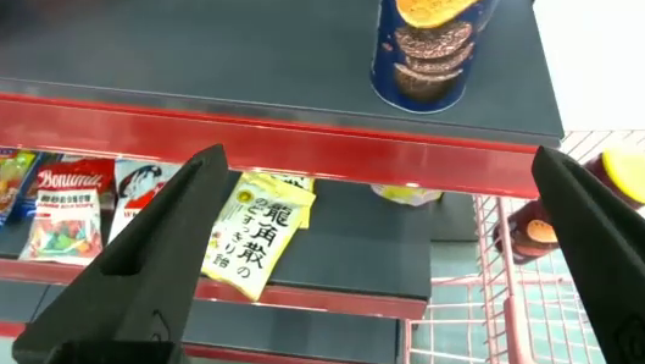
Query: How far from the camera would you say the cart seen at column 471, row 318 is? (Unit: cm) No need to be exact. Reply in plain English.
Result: The distance between the lens and the cart seen at column 471, row 318 is 107 centimetres.
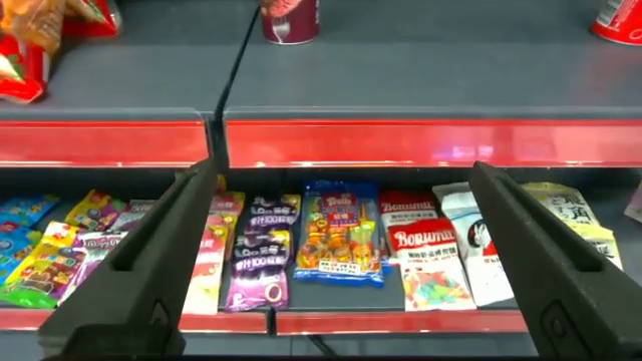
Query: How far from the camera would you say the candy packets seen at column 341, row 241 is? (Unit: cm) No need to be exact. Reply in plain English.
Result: The distance between the lens and the candy packets seen at column 341, row 241 is 62 centimetres.
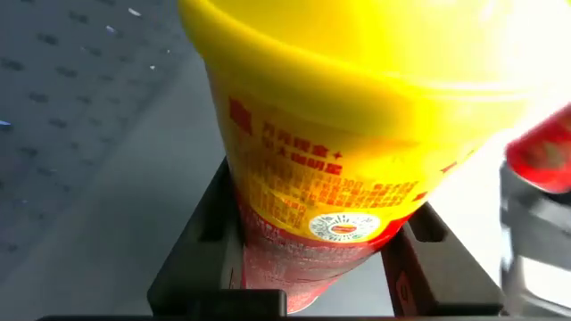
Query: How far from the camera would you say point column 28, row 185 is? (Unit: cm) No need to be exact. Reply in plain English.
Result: The distance between the lens and point column 28, row 185 is 20 centimetres.
